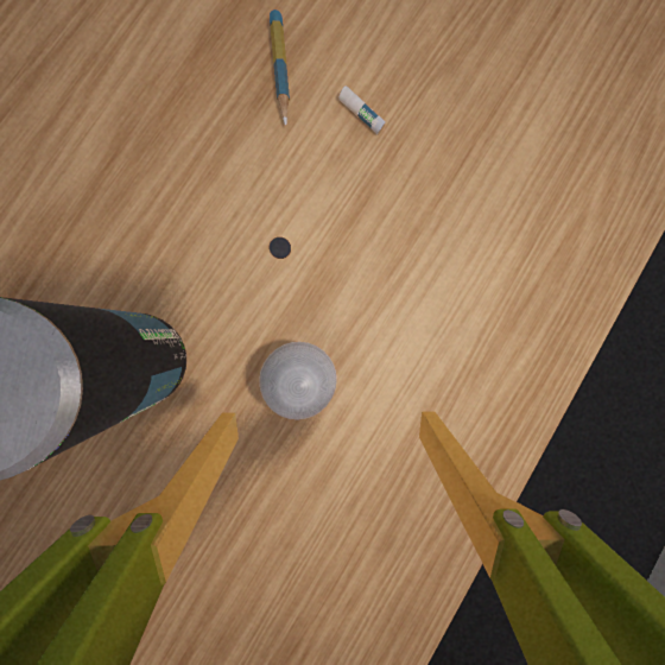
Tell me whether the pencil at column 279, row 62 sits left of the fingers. Yes
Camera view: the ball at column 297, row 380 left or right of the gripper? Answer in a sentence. The lateral correction needed for the ball at column 297, row 380 is to the left.
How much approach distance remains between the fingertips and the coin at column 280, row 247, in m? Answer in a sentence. Projected onto the approach axis, the distance from the fingertips to the coin at column 280, row 247 comes to 0.125 m.
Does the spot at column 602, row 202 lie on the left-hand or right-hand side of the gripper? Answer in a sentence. To bring the tool in line with the spot at column 602, row 202, nudge it right.
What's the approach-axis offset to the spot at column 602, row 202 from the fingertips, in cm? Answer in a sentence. Along the tool axis, the spot at column 602, row 202 sits beyond the tool tip by 17.9 cm.
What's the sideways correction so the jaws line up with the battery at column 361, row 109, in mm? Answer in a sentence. I need to move sideways to line up with the battery at column 361, row 109, and the move is 28 mm to the right.
